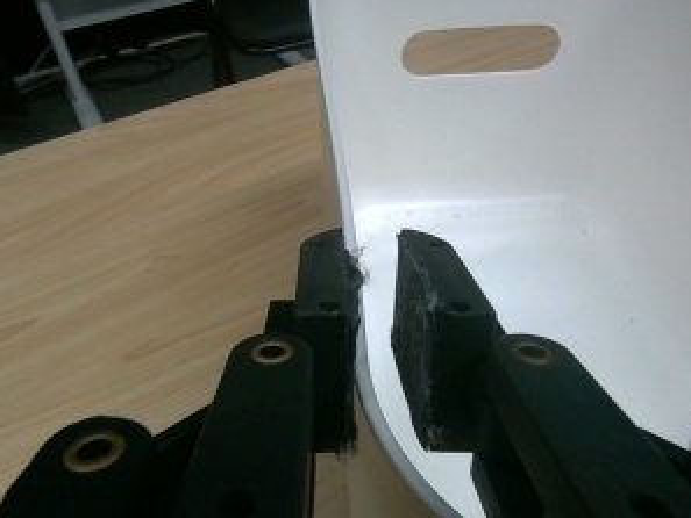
Question: Does the spot at (201, 61) sit beyond the 4000mm mark from the camera? True or false?
Answer: false

Question: Can you tell how far the spot at (508, 87) is from the camera? Use millimeters.
Answer: About 280mm from the camera.

Question: Distance from camera: which is greater, the spot at (438, 382) or the spot at (171, 354)?
Answer: The spot at (171, 354) is further.

